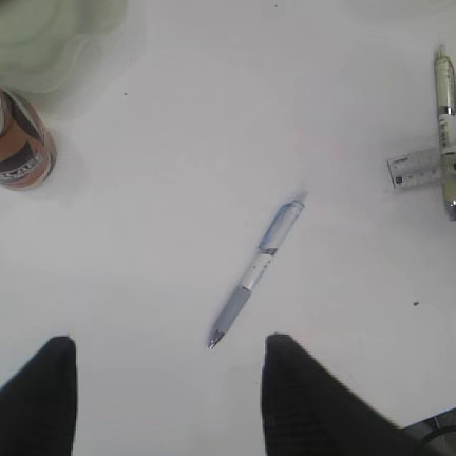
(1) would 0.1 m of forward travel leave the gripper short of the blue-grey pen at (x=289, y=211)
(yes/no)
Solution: Yes.
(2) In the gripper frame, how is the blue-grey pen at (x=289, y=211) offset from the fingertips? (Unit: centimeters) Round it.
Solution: It's 10 cm right, 6 cm down and 30 cm forward in the gripper's frame.
